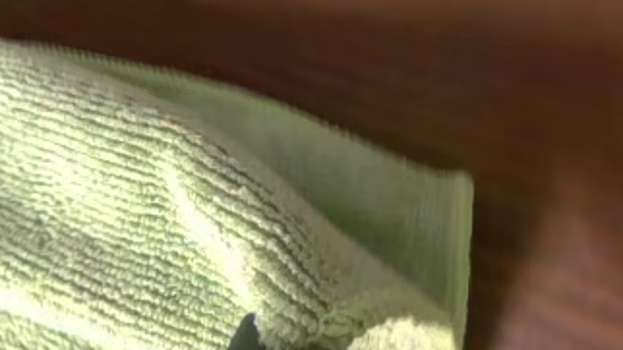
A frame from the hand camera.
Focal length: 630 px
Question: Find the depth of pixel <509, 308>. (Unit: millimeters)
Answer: 152 mm

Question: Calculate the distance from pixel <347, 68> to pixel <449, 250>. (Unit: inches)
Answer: 2.1 in

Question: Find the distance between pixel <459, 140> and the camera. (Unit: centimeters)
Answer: 15.5 cm

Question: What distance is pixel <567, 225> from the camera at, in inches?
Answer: 5.8 in

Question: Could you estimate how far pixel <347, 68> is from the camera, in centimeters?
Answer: 16.5 cm

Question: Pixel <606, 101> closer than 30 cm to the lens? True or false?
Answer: true

